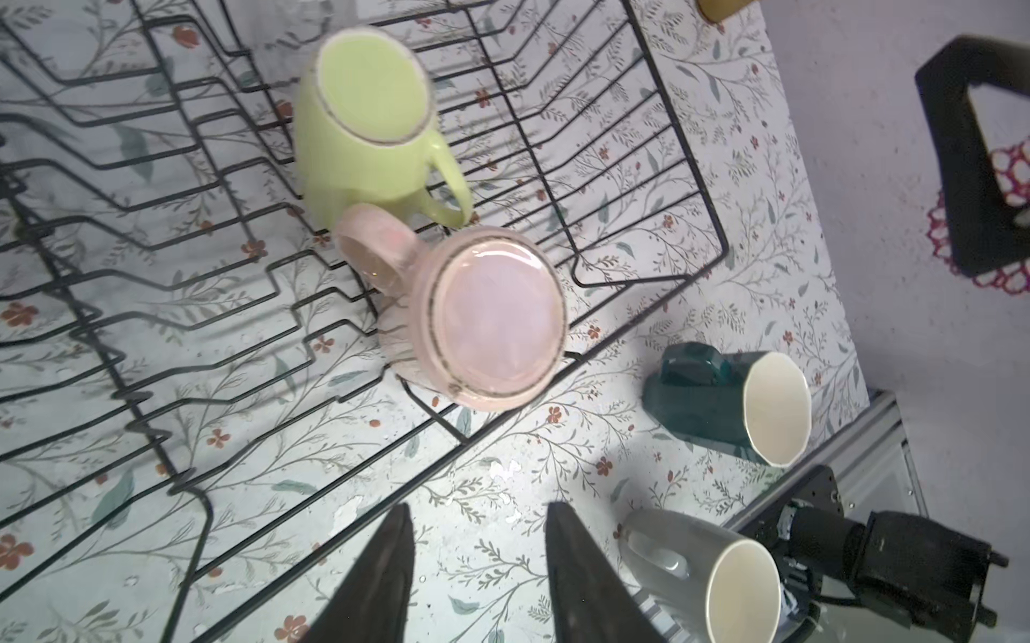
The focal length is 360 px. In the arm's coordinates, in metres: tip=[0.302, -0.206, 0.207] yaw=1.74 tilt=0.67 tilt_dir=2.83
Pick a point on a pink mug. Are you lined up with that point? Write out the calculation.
Pink mug: at (473, 322)
Going straight down, the gripper lands at: (390, 419)
Gap right in the picture ≈ 0.020 m
Gap up in the picture ≈ 0.057 m
Picture right, in the arm's axes = (cos(yaw), sin(yaw)) = (cos(1.74), sin(1.74)) = (-0.168, 0.986)
Picture up, in the arm's axes = (-sin(yaw), cos(yaw)) = (-0.986, -0.168)
Move = gap right × picture right + gap up × picture up = 0.020 × (-0.168, 0.986) + 0.057 × (-0.986, -0.168) = (-0.060, 0.010) m
Goal = tip + move = (0.302, -0.206) + (-0.060, 0.010) = (0.242, -0.196) m
Distance to move = √((-0.060)² + 0.010²) = 0.061 m
Lined up (within 0.02 m)? 0.061 ≥ 0.02, so no
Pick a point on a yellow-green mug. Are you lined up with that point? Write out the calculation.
Yellow-green mug: at (370, 143)
Going straight down, the gripper lands at: (390, 419)
Gap right in the picture ≈ -0.026 m
Gap up in the picture ≈ 0.136 m
Picture right, in the arm's axes = (cos(yaw), sin(yaw)) = (cos(1.74), sin(1.74)) = (-0.168, 0.986)
Picture up, in the arm's axes = (-sin(yaw), cos(yaw)) = (-0.986, -0.168)
Move = gap right × picture right + gap up × picture up = -0.026 × (-0.168, 0.986) + 0.136 × (-0.986, -0.168) = (-0.130, -0.048) m
Goal = tip + move = (0.302, -0.206) + (-0.130, -0.048) = (0.172, -0.254) m
Distance to move = √((-0.130)² + (-0.048)²) = 0.139 m
Lined up (within 0.02 m)? 0.139 ≥ 0.02, so no
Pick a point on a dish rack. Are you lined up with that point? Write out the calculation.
Dish rack: at (549, 68)
Going straight down, the gripper lands at: (390, 419)
Gap right in the picture ≈ 0.153 m
Gap up in the picture ≈ 0.327 m
Picture right, in the arm's axes = (cos(yaw), sin(yaw)) = (cos(1.74), sin(1.74)) = (-0.168, 0.986)
Picture up, in the arm's axes = (-sin(yaw), cos(yaw)) = (-0.986, -0.168)
Move = gap right × picture right + gap up × picture up = 0.153 × (-0.168, 0.986) + 0.327 × (-0.986, -0.168) = (-0.348, 0.096) m
Goal = tip + move = (0.302, -0.206) + (-0.348, 0.096) = (-0.046, -0.110) m
Distance to move = √((-0.348)² + 0.096²) = 0.361 m
Lined up (within 0.02 m)? 0.361 ≥ 0.02, so no
